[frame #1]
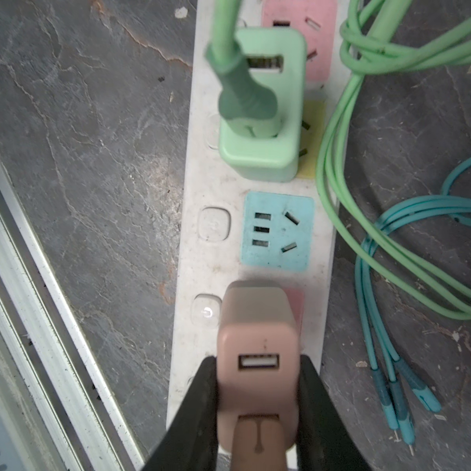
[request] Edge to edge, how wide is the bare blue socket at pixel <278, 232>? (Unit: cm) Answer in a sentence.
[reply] It measures about 3.4 centimeters.
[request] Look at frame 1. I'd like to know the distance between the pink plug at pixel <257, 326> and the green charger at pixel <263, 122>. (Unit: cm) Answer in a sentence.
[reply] They're about 5.5 centimeters apart.
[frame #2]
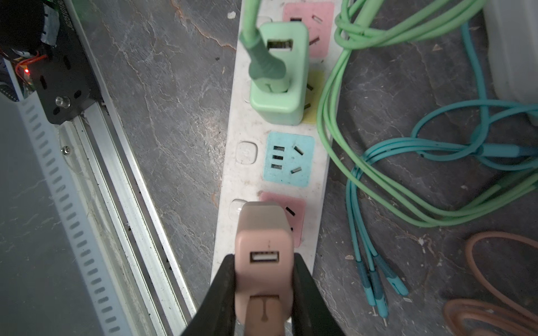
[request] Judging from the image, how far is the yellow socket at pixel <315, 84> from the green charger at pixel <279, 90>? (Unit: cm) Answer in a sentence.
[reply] The distance is about 5.5 centimeters.
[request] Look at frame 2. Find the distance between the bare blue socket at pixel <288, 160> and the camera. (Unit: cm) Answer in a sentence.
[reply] I'd say 13.5 centimeters.
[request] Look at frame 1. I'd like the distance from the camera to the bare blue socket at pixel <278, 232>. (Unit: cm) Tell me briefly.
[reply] Approximately 12.9 centimeters.
